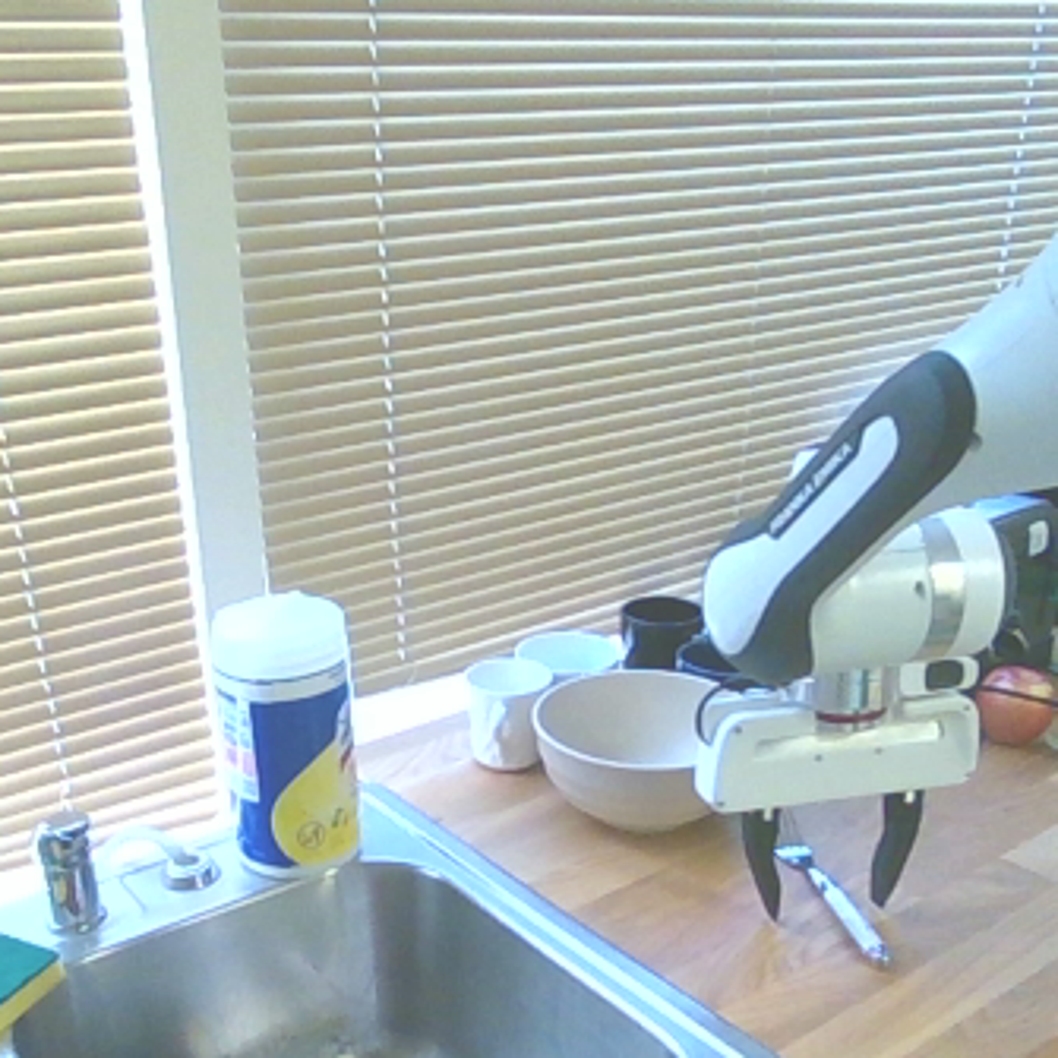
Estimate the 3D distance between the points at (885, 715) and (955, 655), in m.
0.129
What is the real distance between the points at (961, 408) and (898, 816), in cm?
42.2
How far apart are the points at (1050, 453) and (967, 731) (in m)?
0.371
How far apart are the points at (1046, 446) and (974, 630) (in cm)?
19.9
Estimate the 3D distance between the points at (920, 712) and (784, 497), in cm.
27.2
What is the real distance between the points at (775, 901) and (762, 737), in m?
0.134
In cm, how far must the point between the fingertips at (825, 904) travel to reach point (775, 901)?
4.8
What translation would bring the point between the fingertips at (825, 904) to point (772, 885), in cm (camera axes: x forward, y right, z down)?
-2.3, -4.8, -1.8
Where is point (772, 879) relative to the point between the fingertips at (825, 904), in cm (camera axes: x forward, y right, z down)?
-2.5, -4.8, -2.3
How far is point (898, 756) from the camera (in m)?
0.875
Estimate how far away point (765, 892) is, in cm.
91.1
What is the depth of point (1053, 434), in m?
0.540
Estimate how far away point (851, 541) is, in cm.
63.0
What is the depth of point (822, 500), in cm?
64.2
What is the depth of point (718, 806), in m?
0.874
